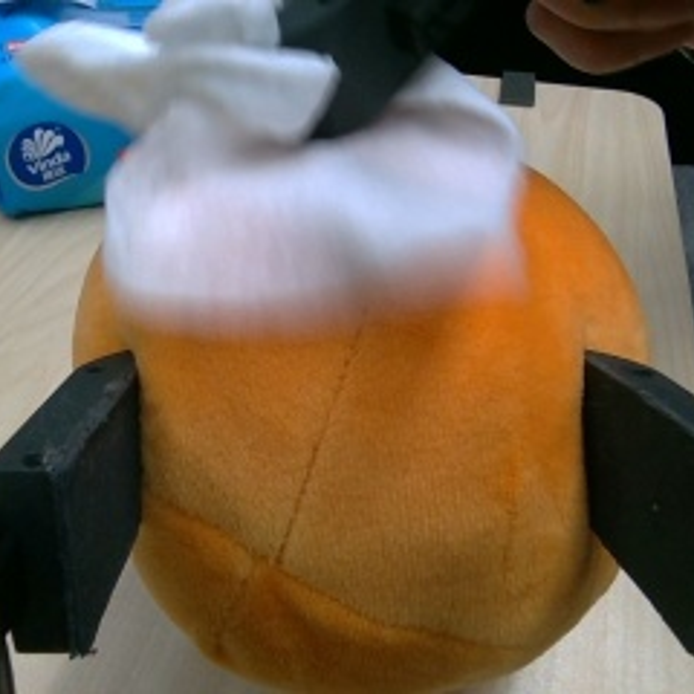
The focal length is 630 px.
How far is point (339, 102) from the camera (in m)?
0.09
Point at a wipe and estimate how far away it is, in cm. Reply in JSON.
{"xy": [36, 151], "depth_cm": 27.8}
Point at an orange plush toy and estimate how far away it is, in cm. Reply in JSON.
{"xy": [368, 556], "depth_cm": 8.0}
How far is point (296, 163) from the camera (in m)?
0.09
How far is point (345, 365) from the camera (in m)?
0.08
